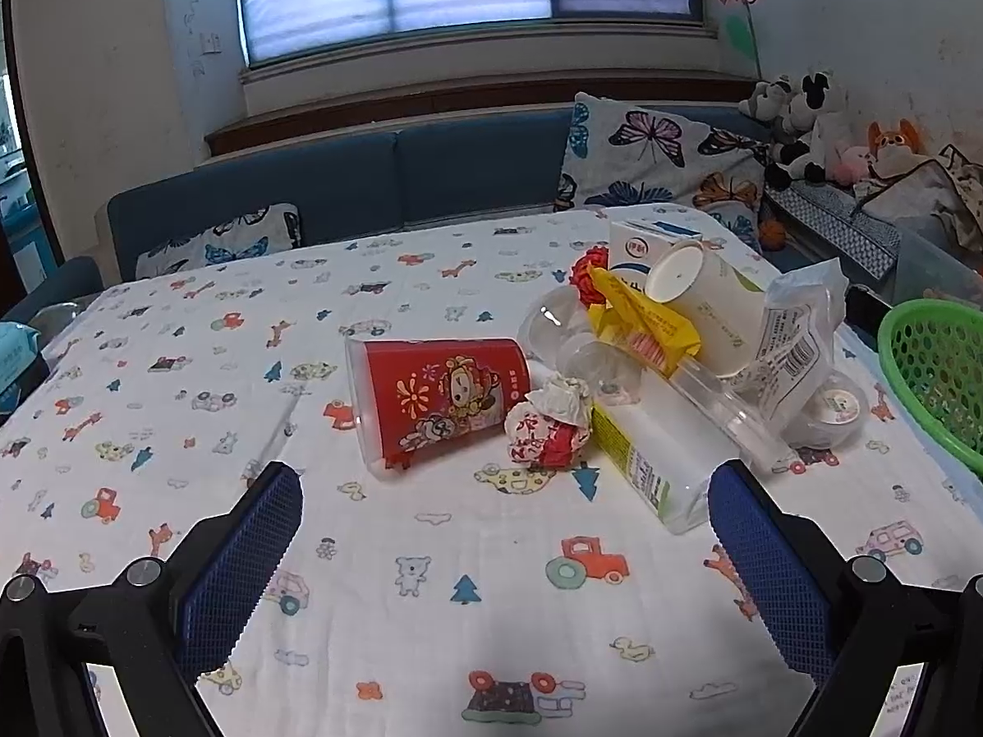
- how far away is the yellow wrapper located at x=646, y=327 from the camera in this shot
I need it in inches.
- 12.4 inches
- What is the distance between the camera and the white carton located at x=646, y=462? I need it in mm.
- 274 millimeters
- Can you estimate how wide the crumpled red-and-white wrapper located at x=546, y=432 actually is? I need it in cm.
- 5.2 centimeters
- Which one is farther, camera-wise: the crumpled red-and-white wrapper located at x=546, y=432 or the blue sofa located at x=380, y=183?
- The blue sofa
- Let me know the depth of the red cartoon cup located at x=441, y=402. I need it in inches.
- 12.0 inches
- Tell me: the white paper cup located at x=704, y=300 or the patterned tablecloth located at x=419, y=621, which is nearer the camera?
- The patterned tablecloth
